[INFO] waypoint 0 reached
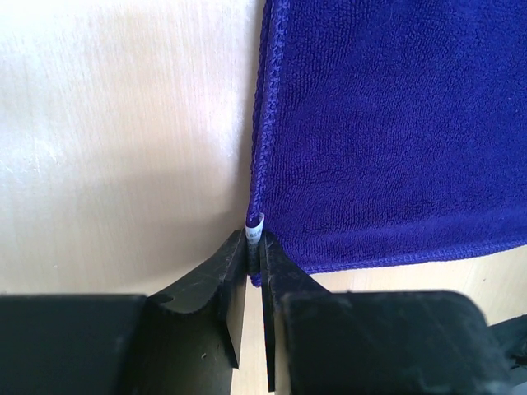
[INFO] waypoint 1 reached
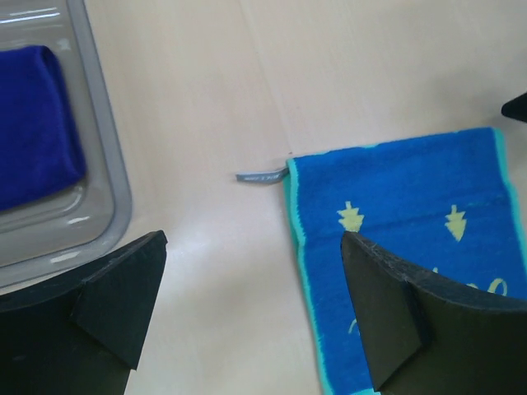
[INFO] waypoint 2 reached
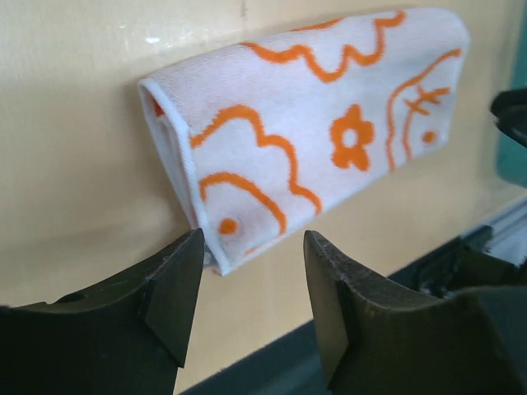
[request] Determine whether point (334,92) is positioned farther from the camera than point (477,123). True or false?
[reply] false
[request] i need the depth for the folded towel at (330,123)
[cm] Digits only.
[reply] 21.7
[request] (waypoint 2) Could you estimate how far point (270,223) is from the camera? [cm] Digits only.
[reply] 20.2
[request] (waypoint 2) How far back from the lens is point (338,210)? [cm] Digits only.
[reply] 27.8
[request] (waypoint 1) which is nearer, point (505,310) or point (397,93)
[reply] point (505,310)
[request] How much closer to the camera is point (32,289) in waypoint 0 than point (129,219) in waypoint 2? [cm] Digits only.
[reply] 4.8
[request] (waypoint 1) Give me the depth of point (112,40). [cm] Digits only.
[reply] 34.4
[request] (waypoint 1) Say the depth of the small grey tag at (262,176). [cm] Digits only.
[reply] 33.4
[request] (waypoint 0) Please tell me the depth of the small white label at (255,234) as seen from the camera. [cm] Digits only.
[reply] 13.8
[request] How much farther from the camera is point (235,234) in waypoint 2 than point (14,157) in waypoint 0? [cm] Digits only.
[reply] 8.1
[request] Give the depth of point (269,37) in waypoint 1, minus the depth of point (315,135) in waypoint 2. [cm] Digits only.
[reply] 15.0
